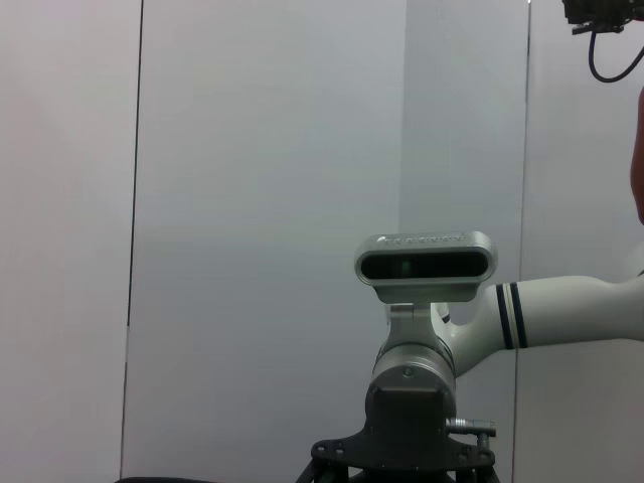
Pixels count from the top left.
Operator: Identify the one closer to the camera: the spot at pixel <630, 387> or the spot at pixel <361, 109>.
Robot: the spot at pixel <361, 109>
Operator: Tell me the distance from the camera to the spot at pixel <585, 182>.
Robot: about 1228 mm
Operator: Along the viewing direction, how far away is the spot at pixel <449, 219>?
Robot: about 1261 mm
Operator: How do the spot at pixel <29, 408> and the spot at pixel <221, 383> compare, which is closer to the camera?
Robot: the spot at pixel <29, 408>
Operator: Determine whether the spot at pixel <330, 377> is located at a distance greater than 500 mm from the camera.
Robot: yes
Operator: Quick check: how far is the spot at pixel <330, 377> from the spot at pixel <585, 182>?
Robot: about 721 mm
